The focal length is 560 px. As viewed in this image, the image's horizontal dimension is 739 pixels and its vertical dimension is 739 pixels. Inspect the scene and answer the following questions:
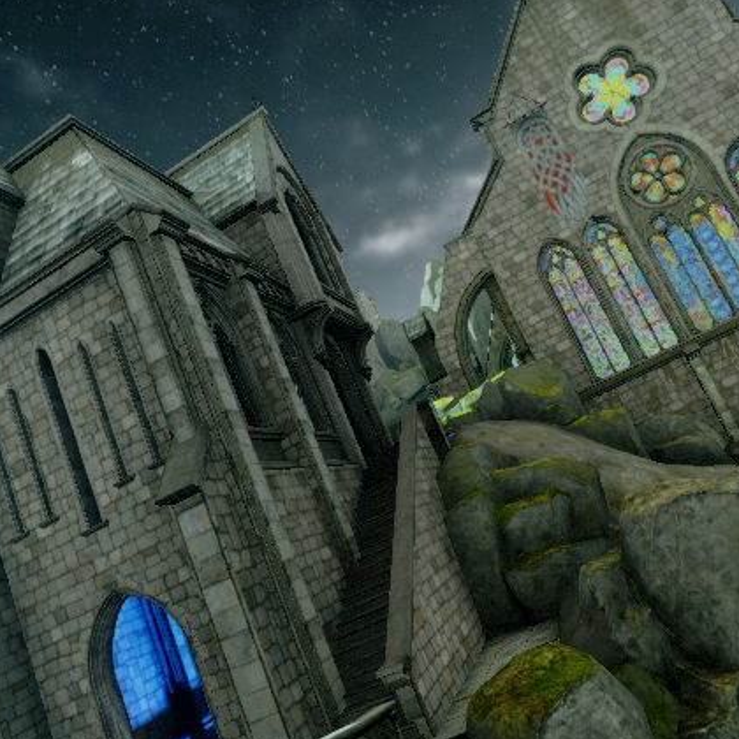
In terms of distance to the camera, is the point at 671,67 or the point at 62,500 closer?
the point at 62,500

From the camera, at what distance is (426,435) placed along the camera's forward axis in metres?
18.3

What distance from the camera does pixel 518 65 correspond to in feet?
90.2

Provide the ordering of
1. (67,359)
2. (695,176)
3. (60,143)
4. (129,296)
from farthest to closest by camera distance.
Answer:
(695,176)
(60,143)
(67,359)
(129,296)

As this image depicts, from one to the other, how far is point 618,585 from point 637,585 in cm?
40

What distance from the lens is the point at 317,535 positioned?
14.0 m

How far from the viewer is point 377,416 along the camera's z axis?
2239cm

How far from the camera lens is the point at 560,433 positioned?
746 inches

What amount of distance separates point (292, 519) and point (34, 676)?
694 cm

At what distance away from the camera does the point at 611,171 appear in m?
25.0

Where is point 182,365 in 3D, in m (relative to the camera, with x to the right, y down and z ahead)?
(-3.95, -0.03, 12.74)

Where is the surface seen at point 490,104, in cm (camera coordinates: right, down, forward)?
(591, -1255, 2747)

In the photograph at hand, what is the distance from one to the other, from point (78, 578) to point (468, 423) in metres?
13.0

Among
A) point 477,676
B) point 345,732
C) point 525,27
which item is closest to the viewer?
point 345,732

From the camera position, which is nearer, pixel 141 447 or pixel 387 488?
pixel 141 447

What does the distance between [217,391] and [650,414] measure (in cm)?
1838

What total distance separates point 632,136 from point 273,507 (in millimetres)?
23075

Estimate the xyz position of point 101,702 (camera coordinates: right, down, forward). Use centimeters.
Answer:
(-596, 754, 1290)

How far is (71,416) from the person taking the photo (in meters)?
14.2

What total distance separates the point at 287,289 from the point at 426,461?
7733 millimetres

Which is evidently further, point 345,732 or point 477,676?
point 477,676

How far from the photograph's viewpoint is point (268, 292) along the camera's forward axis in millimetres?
18420

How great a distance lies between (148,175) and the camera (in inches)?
834
